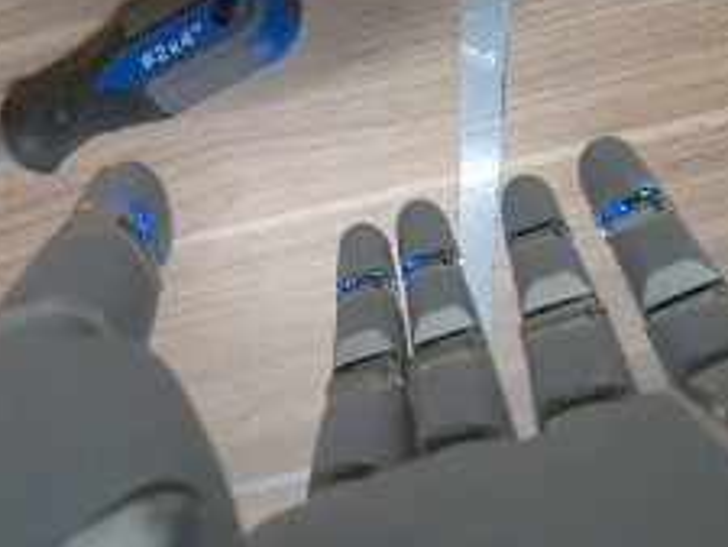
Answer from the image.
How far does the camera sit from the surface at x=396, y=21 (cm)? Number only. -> 26.1
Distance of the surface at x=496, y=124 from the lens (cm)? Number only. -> 30.7
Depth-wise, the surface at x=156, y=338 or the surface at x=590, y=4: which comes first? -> surface at x=590, y=4
